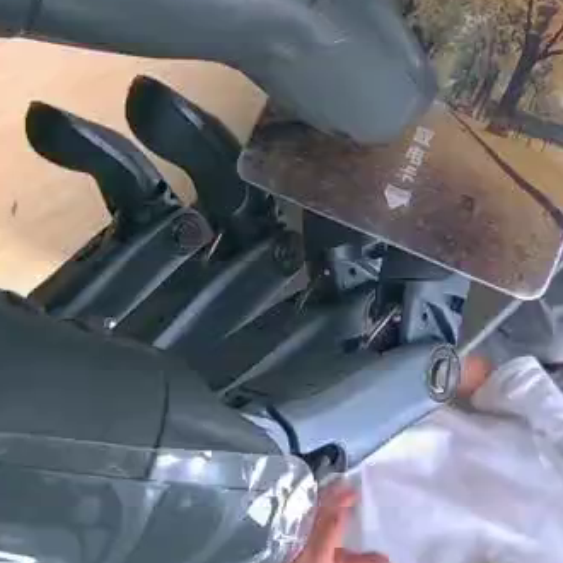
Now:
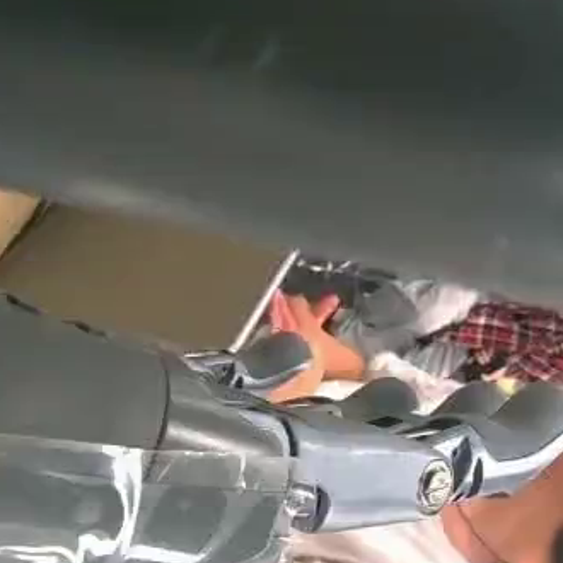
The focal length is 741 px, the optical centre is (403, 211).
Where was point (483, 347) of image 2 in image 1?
out of view
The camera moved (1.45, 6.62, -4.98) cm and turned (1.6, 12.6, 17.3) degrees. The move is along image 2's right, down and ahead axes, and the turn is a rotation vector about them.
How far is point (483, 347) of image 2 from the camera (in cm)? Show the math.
Same point in image 1: out of view, so can't triangulate
Depth ≈ 276.1 cm
